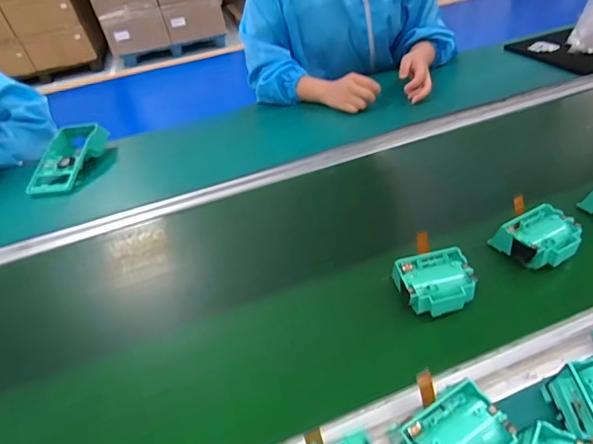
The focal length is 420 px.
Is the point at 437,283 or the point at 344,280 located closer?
the point at 437,283

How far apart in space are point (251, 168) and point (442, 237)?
0.424m

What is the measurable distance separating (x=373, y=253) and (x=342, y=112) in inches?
11.65

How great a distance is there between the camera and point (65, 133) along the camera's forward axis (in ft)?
2.883

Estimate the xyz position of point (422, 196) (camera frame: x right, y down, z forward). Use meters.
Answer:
(0.251, -0.051, 0.805)

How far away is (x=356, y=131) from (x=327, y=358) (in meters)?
0.465

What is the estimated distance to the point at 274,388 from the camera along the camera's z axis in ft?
2.796

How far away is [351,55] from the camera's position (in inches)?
36.62

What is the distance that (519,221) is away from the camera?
47.0cm

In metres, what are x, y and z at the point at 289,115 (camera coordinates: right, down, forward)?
(-0.013, -0.236, 0.916)

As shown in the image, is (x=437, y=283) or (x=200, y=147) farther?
(x=200, y=147)

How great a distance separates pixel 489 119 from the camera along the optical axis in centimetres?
74.7

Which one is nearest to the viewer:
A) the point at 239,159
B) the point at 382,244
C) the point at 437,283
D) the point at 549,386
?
the point at 549,386

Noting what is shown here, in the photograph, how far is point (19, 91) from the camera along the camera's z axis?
0.953m

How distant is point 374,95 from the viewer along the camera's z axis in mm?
811

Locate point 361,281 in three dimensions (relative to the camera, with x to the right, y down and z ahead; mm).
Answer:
(134, 120, 845)

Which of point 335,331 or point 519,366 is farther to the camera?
point 335,331

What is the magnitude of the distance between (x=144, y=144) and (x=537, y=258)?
78.8 centimetres

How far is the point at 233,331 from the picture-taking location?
866 mm

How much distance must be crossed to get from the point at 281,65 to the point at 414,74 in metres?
0.283

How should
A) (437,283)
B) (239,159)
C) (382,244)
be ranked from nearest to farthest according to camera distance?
(437,283)
(382,244)
(239,159)

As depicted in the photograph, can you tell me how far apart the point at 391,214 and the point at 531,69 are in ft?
1.508

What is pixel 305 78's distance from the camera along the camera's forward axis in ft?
2.888
